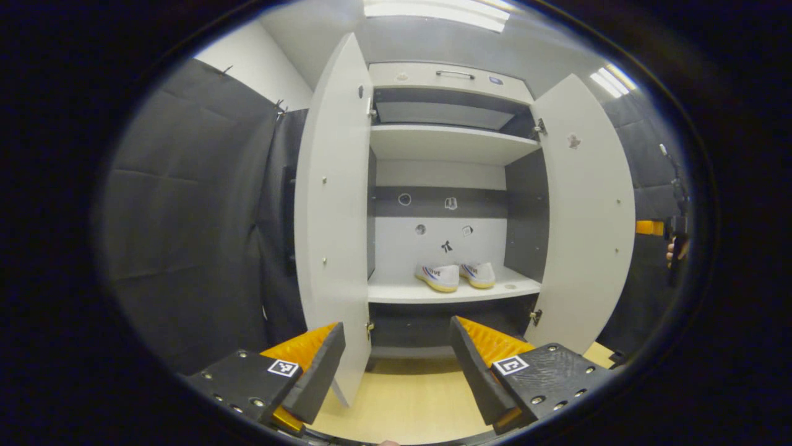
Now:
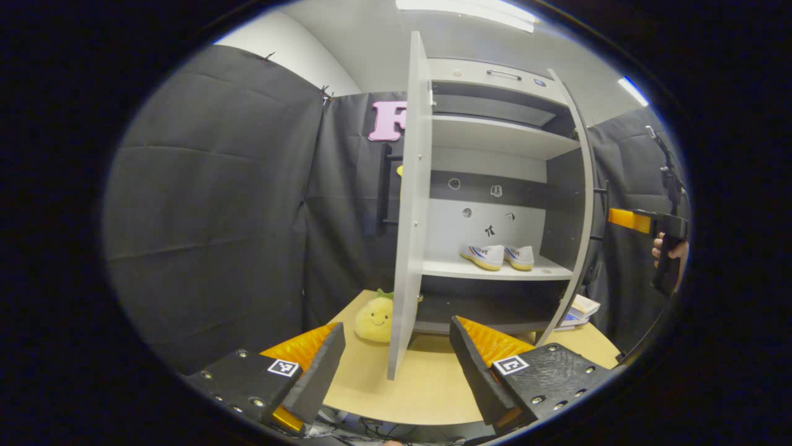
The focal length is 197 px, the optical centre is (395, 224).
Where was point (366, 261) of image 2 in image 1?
hidden
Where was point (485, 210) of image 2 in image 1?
[440, 225]
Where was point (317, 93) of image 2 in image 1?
[271, 108]
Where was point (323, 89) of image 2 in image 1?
[277, 104]
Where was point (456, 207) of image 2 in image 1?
[409, 224]
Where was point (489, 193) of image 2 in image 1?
[443, 206]
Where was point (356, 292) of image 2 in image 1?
hidden
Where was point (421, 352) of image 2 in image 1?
[386, 375]
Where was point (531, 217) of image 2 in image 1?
[491, 229]
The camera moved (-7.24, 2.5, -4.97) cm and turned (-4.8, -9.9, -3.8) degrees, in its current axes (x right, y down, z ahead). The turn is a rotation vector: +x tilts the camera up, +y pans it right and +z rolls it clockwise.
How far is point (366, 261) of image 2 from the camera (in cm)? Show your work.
Match in image 1: hidden, so can't triangulate
Depth by eye ≈ 111.8 cm
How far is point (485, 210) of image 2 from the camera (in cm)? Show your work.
Match in image 1: (440, 225)
Lens distortion: small
Without the rotation = (440, 225) rotated by (4.8, 9.9, 3.8) degrees = (478, 212)
Shift in x = 478 − 485 = -7 px, too small to triangulate
Depth by eye ≈ 73.6 cm
